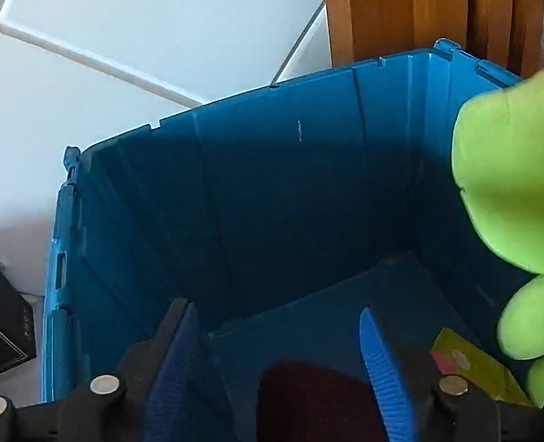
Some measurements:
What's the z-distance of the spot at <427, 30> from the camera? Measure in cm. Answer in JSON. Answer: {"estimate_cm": 49.1}
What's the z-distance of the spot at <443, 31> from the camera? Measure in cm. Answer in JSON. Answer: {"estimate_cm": 49.0}
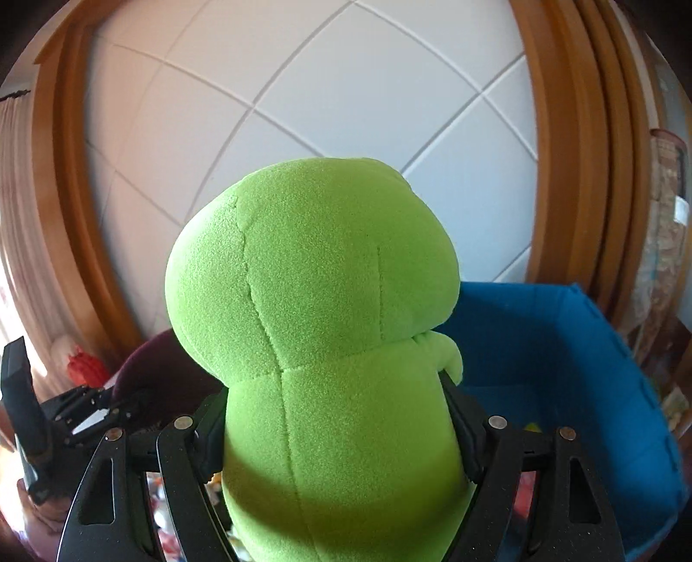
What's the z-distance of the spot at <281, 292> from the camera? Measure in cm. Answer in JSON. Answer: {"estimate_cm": 7.4}
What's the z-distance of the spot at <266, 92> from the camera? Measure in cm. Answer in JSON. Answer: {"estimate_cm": 61.1}
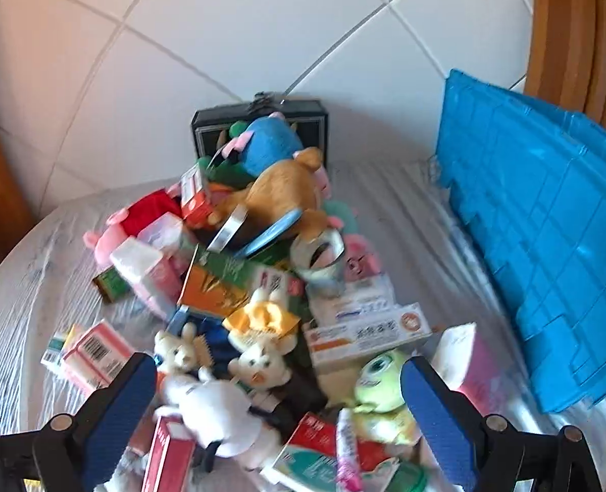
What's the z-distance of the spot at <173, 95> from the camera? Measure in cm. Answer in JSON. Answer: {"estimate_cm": 66.9}
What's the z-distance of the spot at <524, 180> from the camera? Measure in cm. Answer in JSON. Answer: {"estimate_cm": 35.3}
